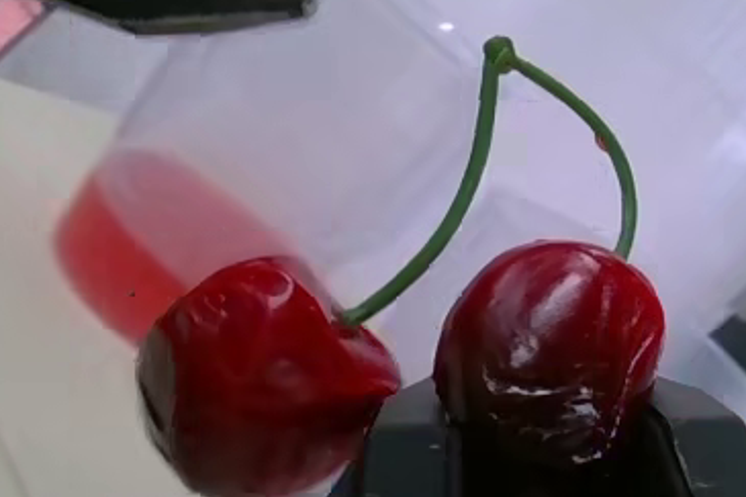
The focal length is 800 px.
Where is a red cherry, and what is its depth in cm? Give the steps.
Location: (264, 391)
Endpoints: (174, 467), (332, 313)
Size in the image = sqrt((332 - 174)^2 + (467 - 313)^2) = 221 px
Physical size: about 2.6 cm
Depth = focal length * physical size / size in the image = 800 * 2.6 / 221 = 9.4 cm
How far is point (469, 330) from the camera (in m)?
0.085
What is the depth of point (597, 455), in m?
0.082
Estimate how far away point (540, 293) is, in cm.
8.2
